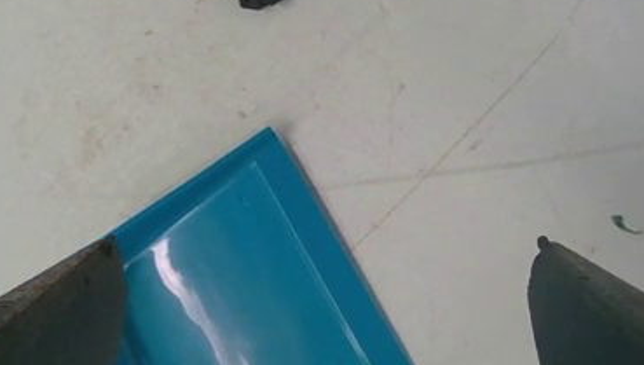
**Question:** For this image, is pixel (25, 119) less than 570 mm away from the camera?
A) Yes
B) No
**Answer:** A)

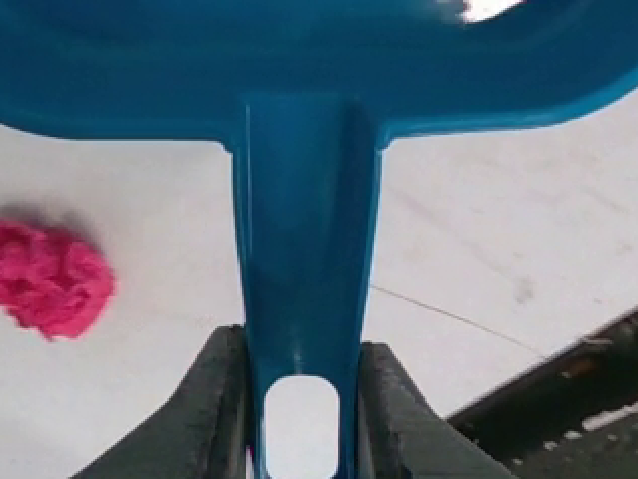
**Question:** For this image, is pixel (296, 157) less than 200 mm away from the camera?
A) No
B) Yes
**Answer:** B)

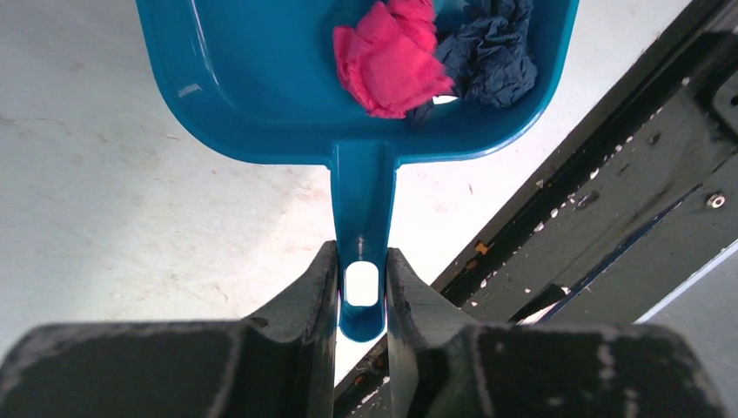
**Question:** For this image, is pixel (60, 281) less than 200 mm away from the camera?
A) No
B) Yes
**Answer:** A)

